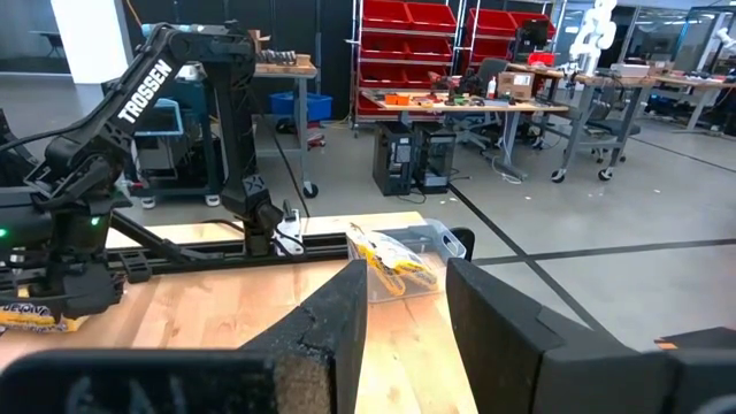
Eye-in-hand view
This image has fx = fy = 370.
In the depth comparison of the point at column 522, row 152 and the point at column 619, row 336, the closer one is the point at column 619, row 336.
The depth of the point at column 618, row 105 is 3.9 m.
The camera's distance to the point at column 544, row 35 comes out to 4.2 m.
